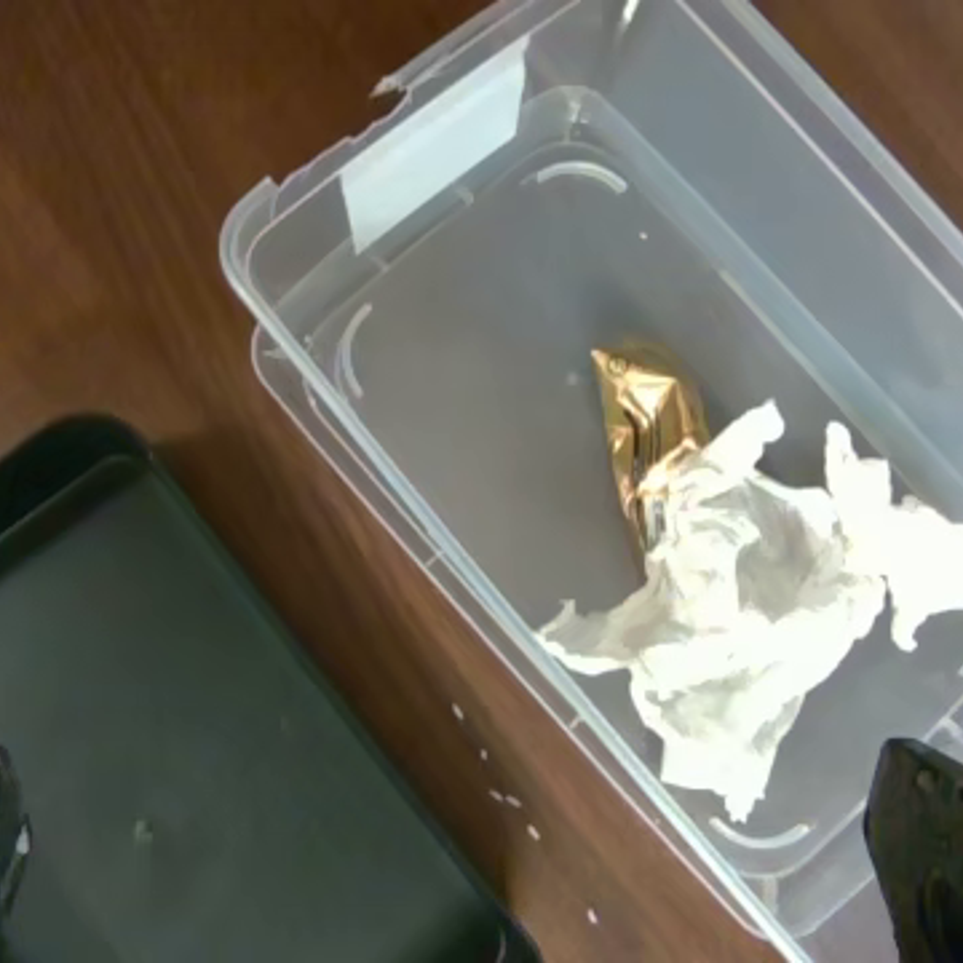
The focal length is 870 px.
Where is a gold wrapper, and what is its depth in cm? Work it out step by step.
Position in the image: (651, 402)
Edges: (612, 452), (706, 435)
Span in pixels = √((706 − 612)² + (452 − 435)²) = 96 px
Real span ≈ 3.7 cm
Distance = focal length × real span ÷ span in pixels = 870 × 3.7 ÷ 96 = 33.5 cm
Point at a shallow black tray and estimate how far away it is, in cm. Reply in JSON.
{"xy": [57, 629], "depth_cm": 33.6}
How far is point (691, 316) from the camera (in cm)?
36.7
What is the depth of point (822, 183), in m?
0.310
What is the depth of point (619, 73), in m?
0.354
